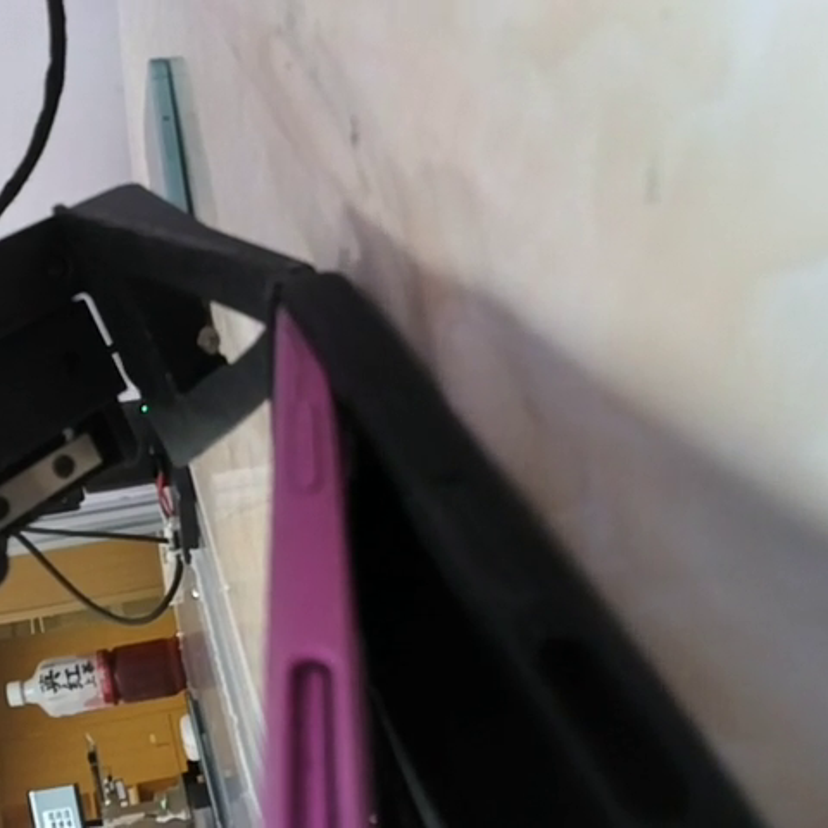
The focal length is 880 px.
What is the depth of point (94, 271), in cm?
19.9
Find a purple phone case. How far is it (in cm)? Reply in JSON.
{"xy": [316, 758], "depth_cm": 6.2}
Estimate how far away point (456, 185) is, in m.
0.097
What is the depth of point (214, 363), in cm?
20.6
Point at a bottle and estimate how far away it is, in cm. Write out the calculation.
Location: (71, 685)
Edge pixels: (89, 655), (100, 707)
Size in the image = √((100 − 89)² + (707 − 655)²) = 53 px
Physical size ≈ 6.7 cm
Depth = focal length × physical size ÷ size in the image = 880 × 6.7 ÷ 53 = 111.2 cm
